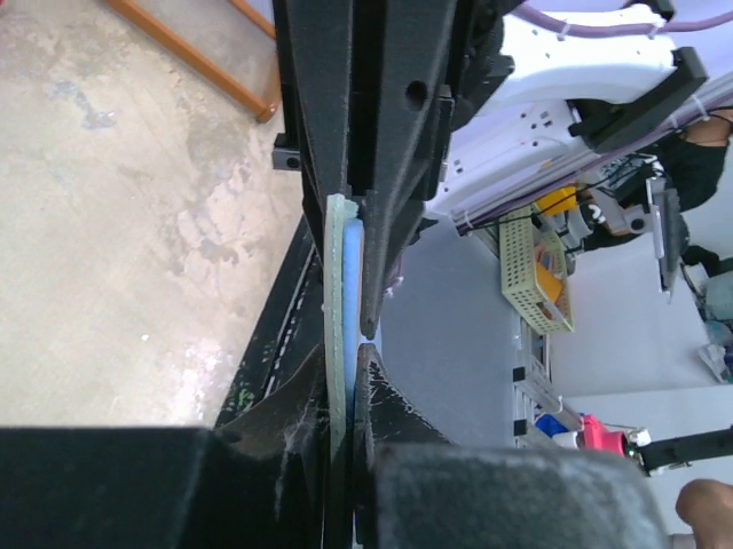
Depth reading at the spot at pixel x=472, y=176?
Approx. 0.503 meters.
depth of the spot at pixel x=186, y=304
Approx. 0.449 meters.
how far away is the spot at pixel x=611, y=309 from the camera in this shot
Approx. 3.022 meters.
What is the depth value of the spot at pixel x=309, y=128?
Approx. 0.145 meters.
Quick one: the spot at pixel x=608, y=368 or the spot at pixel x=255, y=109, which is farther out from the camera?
The spot at pixel x=608, y=368.
